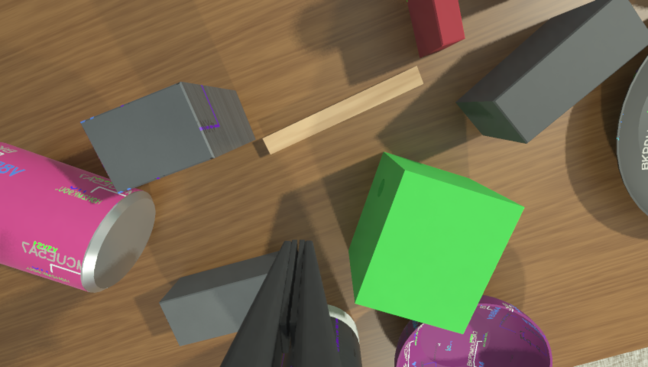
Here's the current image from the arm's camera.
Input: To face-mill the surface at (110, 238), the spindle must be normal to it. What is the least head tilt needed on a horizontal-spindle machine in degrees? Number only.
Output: 0
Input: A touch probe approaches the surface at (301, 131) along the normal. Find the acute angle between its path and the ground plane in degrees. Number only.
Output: 90
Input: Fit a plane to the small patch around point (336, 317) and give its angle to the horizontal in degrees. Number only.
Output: 89
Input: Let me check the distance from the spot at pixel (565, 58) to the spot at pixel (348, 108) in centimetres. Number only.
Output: 12.7
